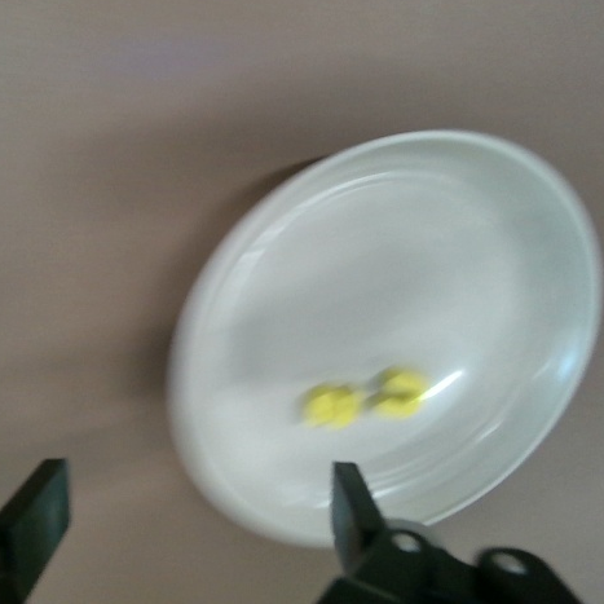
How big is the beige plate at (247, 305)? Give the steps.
Real size ≈ 21.8 cm
Edges: (202, 490), (568, 185)
Size in pixels = √((568 - 202)² + (490 - 185)²) = 476 px
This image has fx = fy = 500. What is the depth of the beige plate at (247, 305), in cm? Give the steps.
Depth = focal length × real size / size in pixels = 500 × 21.8 / 476 = 22.9 cm
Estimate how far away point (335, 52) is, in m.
0.193
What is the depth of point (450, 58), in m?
0.203
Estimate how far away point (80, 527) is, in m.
0.244
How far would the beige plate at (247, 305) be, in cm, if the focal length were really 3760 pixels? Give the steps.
Depth = focal length × real size / size in pixels = 3760 × 21.8 / 476 = 172.2 cm
